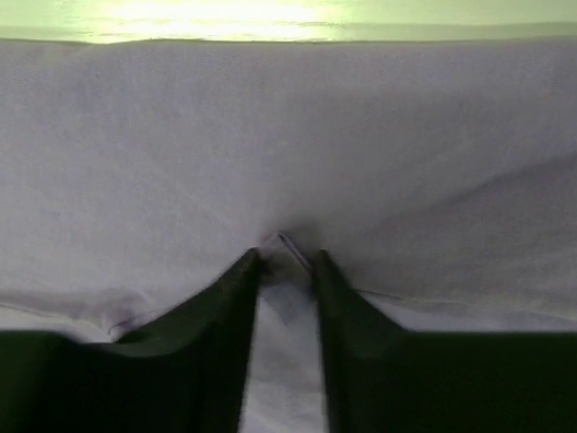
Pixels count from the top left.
What distance separates the spot at pixel (529,252) from the camera?
A: 21 centimeters
B: 9 centimeters
C: 14 centimeters
D: 6 centimeters
C
How much more distant from the viewpoint is the spot at pixel (533,200) than the spot at pixel (209,420)?
A: 4 centimeters
B: 7 centimeters
A
I need to know if the spot at pixel (209,152) is closer than 20 centimeters to the camera.
A: Yes
B: No
A
How far into the scene is the spot at pixel (124,338), counting from the camera?
A: 5 centimeters
B: 8 centimeters
B
